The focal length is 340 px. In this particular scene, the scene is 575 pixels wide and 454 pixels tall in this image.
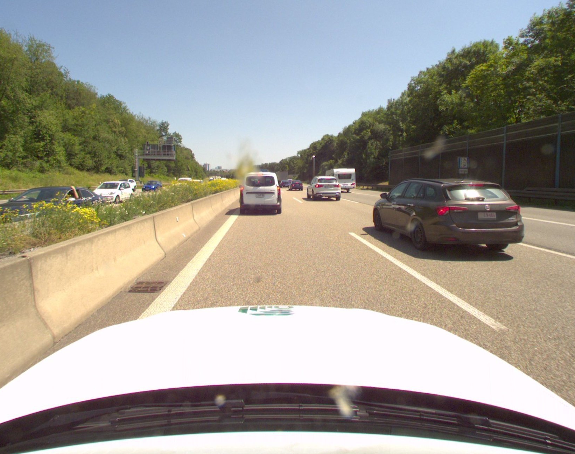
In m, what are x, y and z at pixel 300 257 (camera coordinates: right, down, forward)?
(0.21, 0.55, 6.62)

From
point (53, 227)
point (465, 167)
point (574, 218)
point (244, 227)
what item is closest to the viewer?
point (53, 227)

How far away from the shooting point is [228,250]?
7.40m

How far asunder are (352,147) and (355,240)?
72.6 meters

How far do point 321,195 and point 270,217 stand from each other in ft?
31.6

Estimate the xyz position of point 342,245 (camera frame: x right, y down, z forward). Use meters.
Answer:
(1.19, 0.37, 7.89)

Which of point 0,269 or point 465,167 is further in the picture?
point 465,167

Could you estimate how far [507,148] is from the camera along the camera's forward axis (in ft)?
73.9

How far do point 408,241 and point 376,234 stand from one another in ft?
4.13

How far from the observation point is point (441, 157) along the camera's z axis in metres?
30.6

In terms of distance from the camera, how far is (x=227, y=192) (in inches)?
768

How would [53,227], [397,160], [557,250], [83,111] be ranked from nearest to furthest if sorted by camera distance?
[53,227] < [557,250] < [397,160] < [83,111]

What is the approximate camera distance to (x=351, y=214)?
46.6 feet

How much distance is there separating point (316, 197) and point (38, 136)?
161 ft

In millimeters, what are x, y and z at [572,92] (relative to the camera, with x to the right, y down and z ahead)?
(17862, -8457, 21874)

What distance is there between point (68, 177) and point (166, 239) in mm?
49179

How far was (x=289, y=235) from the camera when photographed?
9.13 metres

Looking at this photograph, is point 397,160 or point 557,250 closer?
point 557,250

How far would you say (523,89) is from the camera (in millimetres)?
24980

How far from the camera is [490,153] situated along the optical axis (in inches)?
947

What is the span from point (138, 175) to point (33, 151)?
87.8 ft

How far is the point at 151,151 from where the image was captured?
2691 inches
